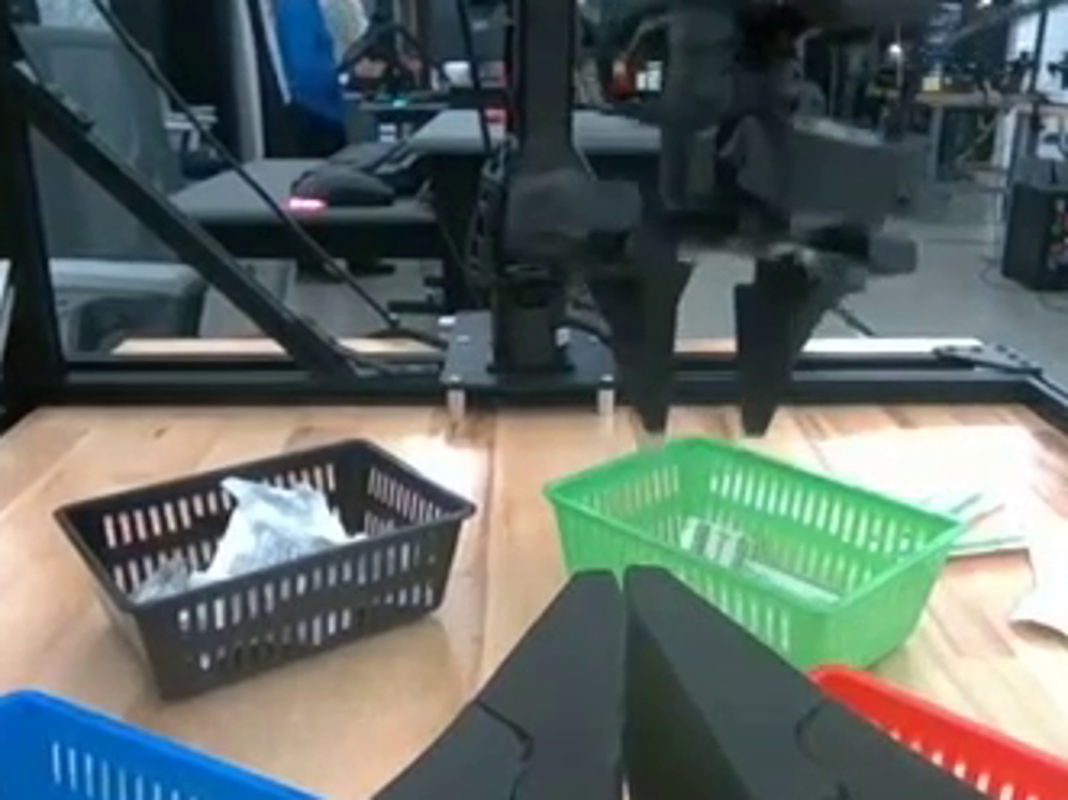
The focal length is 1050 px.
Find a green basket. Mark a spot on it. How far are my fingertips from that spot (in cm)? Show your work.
Where the fingertips would meet: at (635, 609), depth ~ 10.9 cm
Green basket: at (840, 527), depth ~ 48.5 cm
Ahead = object depth - fingertip depth = 48.5 - 10.9 = 37.6 cm
Right of the fingertips ~ 13.2 cm
Down from the fingertips ~ 2.6 cm
Distance = sqrt(ahead**2 + right**2 + down**2) = sqrt(37.6**2 + 13.2**2 + 2.6**2) = 39.9 cm
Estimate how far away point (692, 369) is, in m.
0.81
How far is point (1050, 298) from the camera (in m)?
3.96
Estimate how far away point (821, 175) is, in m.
0.38
